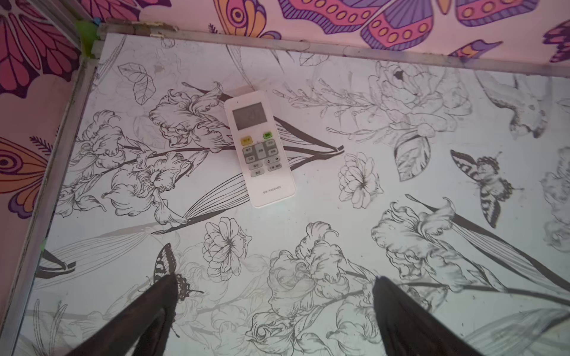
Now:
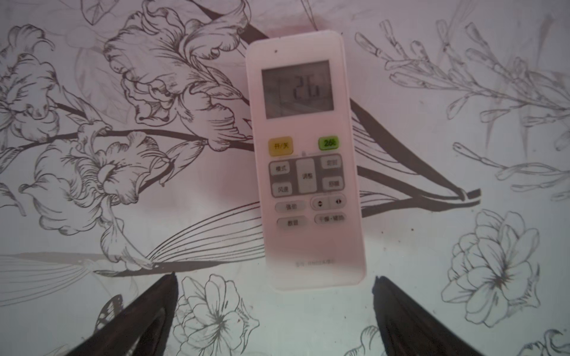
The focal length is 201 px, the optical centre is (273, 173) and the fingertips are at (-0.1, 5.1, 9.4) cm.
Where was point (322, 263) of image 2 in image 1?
[275, 189]
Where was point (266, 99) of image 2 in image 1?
[236, 122]
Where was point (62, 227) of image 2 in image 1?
[129, 212]
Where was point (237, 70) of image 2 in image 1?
[219, 114]
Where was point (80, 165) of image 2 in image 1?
[139, 175]
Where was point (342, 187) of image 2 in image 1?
[277, 152]
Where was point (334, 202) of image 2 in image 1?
[274, 159]
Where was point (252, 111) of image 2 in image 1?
[231, 128]
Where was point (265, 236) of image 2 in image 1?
[246, 183]
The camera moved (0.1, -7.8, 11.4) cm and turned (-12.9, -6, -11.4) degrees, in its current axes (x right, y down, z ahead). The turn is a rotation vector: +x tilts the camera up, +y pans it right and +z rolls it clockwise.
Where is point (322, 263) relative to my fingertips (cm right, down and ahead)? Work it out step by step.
Same point in image 1: (275, 189)
Lens distortion: small
With the camera's turn undone = (275, 189) rotated by (12.9, 6, 11.4) degrees = (297, 146)
Parallax in y = 146 − 263 = -117 px
Pixels from centre = 146 − 173 = -27 px
Depth = (focal length × move down − pixels from centre × move ahead) ÷ parallax = (201 × (-7.8) − (-27) × 11.4) ÷ (-117) = (-1567.8 − (-307.8)) ÷ (-117) = -1260 ÷ (-117) = 10.8 cm
Right of the camera ≈ 2.6 cm
Down from the camera ≈ 4.5 cm
From the fingertips = (right, down, depth) − fingertips = (2.6, 4.5, 10.8) − (-0.1, 5.1, 9.4) = (2.7, -0.6, 1.4) cm
Between the fingers? maybe
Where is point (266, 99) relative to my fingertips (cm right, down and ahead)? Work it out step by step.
Same point in image 1: (236, 122)
Lens distortion: small
With the camera's turn undone = (236, 122) rotated by (12.9, 6, 11.4) degrees = (271, 66)
Parallax in y = 66 − 99 = -33 px
Pixels from centre = 66 − 173 = -107 px
Depth = (focal length × move down − pixels from centre × move ahead) ÷ parallax = (201 × (-7.8) − (-107) × 11.4) ÷ (-33) = (-1567.8 − (-1219.8)) ÷ (-33) = -348 ÷ (-33) = 10.5 cm
Right of the camera ≈ -0.4 cm
Down from the camera ≈ -3.7 cm
From the fingertips = (right, down, depth) − fingertips = (-0.4, -3.7, 10.5) − (-0.1, 5.1, 9.4) = (-0.3, -8.8, 1.1) cm
Between the fingers? no
